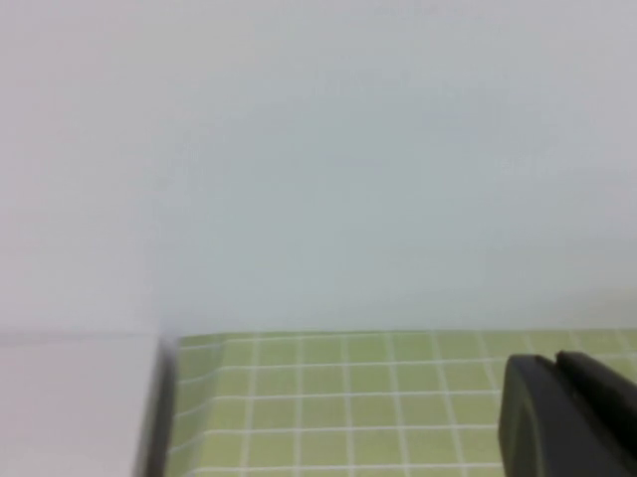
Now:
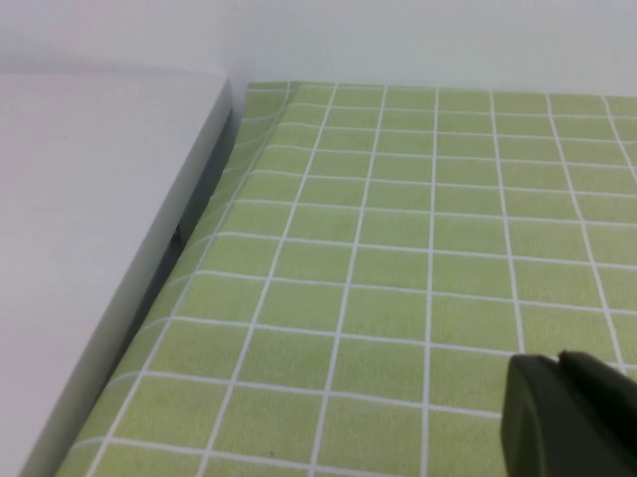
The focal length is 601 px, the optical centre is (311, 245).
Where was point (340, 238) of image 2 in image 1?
out of view
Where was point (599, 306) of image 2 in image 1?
out of view
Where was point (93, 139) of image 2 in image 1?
out of view
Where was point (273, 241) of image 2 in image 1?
out of view
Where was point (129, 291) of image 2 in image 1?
out of view
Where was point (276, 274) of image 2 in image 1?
out of view
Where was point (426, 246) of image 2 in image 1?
out of view
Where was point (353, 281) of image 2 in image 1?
out of view
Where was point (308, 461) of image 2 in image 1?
out of view
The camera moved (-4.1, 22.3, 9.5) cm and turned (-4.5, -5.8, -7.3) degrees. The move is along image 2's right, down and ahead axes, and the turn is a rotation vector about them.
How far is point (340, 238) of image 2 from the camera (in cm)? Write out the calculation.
Match in image 1: out of view, so can't triangulate
Depth by eye ≈ 36.0 cm
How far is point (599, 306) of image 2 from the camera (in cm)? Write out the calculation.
Match in image 1: out of view, so can't triangulate
Depth by eye ≈ 31.7 cm
